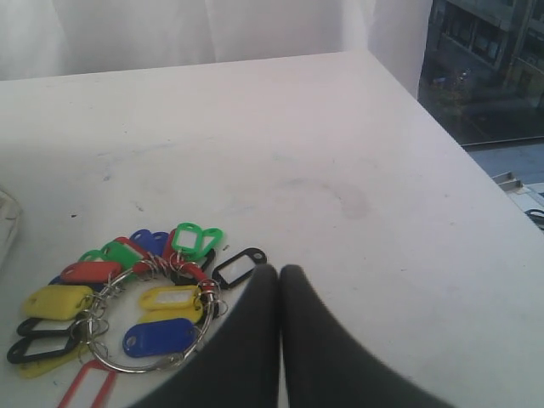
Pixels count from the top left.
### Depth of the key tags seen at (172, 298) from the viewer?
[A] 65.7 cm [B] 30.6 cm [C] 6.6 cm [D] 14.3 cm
B

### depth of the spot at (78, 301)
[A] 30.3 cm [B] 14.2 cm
A

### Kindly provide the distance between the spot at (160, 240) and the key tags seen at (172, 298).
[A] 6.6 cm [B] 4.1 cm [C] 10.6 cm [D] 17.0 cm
A

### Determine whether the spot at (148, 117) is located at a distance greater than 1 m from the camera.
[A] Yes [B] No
B

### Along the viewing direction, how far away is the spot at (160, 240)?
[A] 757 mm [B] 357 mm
B

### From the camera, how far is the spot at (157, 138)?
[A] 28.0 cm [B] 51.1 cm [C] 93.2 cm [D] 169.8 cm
B

